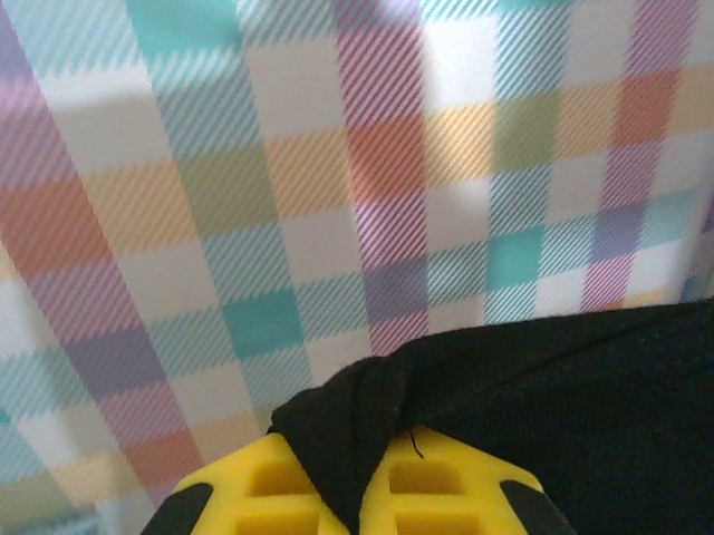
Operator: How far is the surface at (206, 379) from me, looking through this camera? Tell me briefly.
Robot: In camera coordinates, the surface at (206, 379) has a depth of 55 centimetres.
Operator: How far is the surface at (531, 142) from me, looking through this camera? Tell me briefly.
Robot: In camera coordinates, the surface at (531, 142) has a depth of 53 centimetres.
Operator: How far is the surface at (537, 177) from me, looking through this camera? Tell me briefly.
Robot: In camera coordinates, the surface at (537, 177) has a depth of 55 centimetres.
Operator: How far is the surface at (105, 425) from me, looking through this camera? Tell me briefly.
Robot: In camera coordinates, the surface at (105, 425) has a depth of 54 centimetres.
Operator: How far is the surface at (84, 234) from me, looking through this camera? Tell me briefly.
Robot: In camera coordinates, the surface at (84, 234) has a depth of 43 centimetres.
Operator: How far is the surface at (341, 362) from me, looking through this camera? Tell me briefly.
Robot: In camera coordinates, the surface at (341, 362) has a depth of 60 centimetres.
